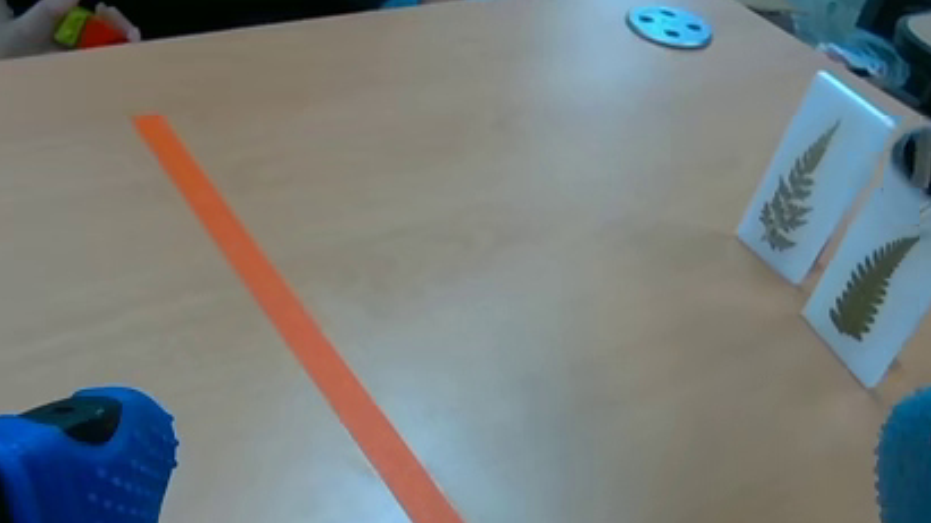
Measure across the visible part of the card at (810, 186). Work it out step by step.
Real size ≈ 10.6 cm
Edges: (768, 263), (860, 97)
Size in the image = sqrt((860 - 768)^2 + (263 - 97)^2) = 190 px
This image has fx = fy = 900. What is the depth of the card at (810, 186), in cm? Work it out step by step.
Distance = focal length * real size / size in the image = 900 * 10.6 / 190 = 50.2 cm
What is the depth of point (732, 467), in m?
0.427
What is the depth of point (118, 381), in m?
0.407
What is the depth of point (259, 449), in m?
0.393
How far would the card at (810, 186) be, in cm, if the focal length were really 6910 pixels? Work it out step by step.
Distance = focal length * real size / size in the image = 6910 * 10.6 / 190 = 385.5 cm
